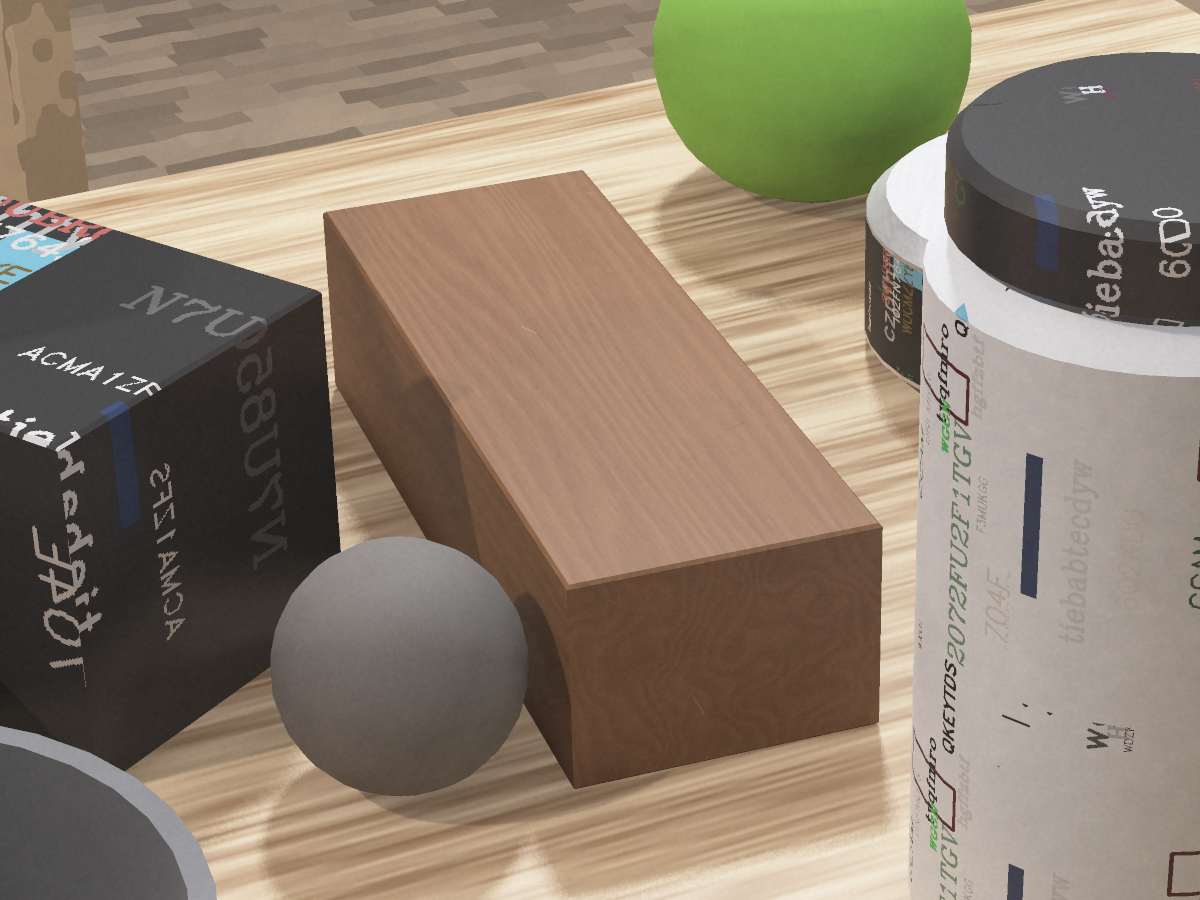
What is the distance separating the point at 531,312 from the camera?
2.011 ft

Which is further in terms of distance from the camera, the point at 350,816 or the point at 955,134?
the point at 350,816

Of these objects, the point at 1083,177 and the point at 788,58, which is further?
the point at 788,58

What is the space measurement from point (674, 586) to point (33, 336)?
11.7 centimetres

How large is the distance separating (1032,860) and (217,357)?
0.164 meters

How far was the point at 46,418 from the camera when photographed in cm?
52.5

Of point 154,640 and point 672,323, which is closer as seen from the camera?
point 154,640

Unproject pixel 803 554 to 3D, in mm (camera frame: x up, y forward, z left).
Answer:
(-17, 539, -34)

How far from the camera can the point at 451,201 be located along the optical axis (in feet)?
2.157

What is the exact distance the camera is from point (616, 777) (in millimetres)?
547

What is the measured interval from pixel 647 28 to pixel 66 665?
2.227 meters

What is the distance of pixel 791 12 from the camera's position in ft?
2.316

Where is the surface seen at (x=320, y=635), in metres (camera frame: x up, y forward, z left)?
(-0.030, 0.524, 0.045)

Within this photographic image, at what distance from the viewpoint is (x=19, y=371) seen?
21.24 inches

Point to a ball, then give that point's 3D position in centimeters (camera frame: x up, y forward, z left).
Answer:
(399, 666), at (-3.4, 52.0, 3.2)

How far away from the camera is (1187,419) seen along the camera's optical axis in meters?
0.430

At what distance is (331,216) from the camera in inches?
25.70

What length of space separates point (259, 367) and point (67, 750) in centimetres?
19.4
